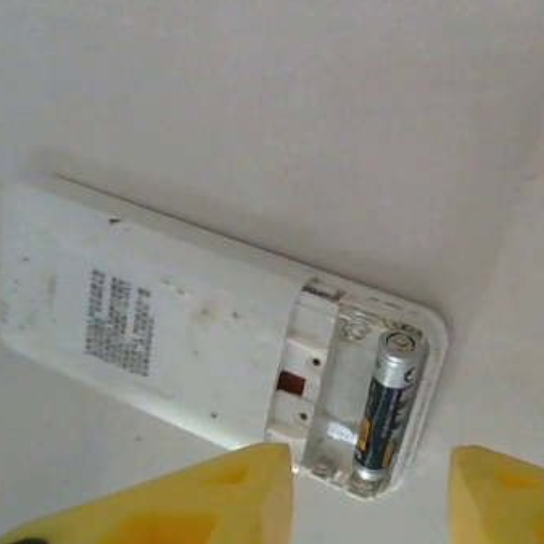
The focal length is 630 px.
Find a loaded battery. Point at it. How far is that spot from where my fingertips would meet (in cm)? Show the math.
Where the fingertips would meet: pixel (371, 474), depth: about 9.4 cm
Loaded battery: pixel (388, 399), depth: about 14.5 cm
Forward = object depth - fingertip depth = 14.5 - 9.4 = 5.1 cm
Right of the fingertips: about 0.5 cm
Down from the fingertips: about 0.1 cm
Total distance = sqrt(forward^2 + right^2 + down^2) = sqrt(5.1^2 + 0.5^2 + 0.1^2) = 5.1 cm
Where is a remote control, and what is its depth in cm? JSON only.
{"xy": [213, 346], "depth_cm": 15.8}
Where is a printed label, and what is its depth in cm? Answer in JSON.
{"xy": [107, 321], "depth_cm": 16.7}
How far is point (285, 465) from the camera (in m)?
0.086
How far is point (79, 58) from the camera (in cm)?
17.2
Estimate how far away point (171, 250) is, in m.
0.157
